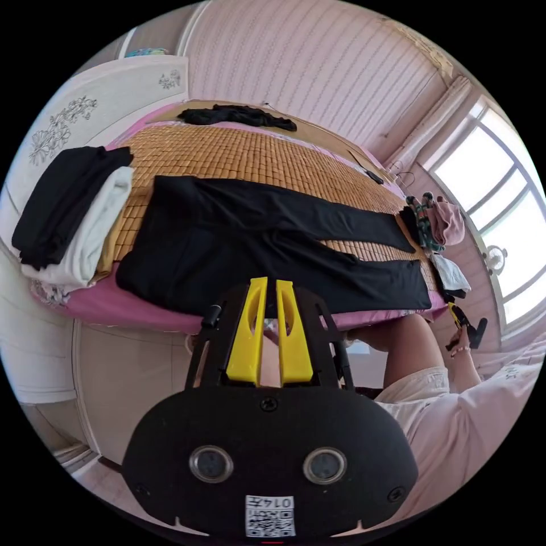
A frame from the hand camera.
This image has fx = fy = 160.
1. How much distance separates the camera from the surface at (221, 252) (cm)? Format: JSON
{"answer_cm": 33}
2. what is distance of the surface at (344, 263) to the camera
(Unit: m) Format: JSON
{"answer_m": 0.44}
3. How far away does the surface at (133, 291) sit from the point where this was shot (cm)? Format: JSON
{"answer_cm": 25}
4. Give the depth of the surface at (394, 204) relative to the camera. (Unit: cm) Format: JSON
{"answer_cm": 90}
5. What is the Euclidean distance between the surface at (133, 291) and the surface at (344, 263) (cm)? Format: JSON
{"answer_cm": 52}
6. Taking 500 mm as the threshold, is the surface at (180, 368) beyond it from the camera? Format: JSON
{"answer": true}
